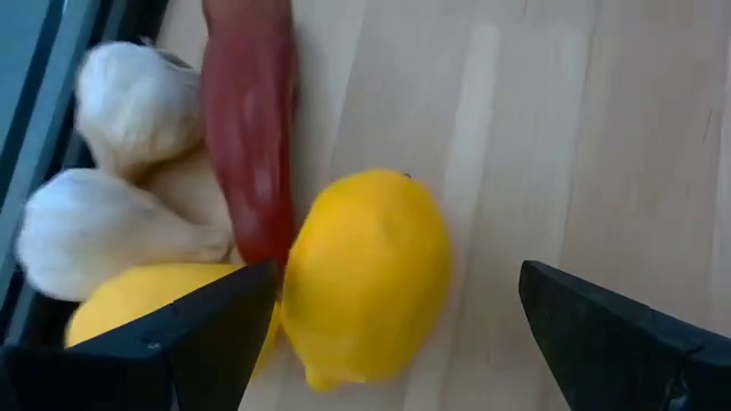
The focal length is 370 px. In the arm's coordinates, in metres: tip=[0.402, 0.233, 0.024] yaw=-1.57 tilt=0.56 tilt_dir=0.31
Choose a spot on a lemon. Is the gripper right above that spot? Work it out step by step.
Lemon: at (366, 274)
Where the gripper would land: (402, 273)
Offset right in the picture ≈ -0.008 m
Offset up in the picture ≈ 0.000 m
Picture right, in the arm's axes = (cos(yaw), sin(yaw)) = (cos(-1.57), sin(-1.57)) = (0.001, -1.000)
Picture up, in the arm's axes = (-sin(yaw), cos(yaw)) = (1.000, 0.001)
Move = offset right × picture right + offset up × picture up = -0.008 × (0.001, -1.000) + 0.000 × (1.000, 0.001) = (0.000, 0.008) m
Target = tip + move = (0.402, 0.233) + (0.000, 0.008) = (0.402, 0.241) m
Distance to move = √(0.000² + 0.008²) = 0.008 m
Lined up (within 0.02 m)? 0.008 < 0.02, so yes
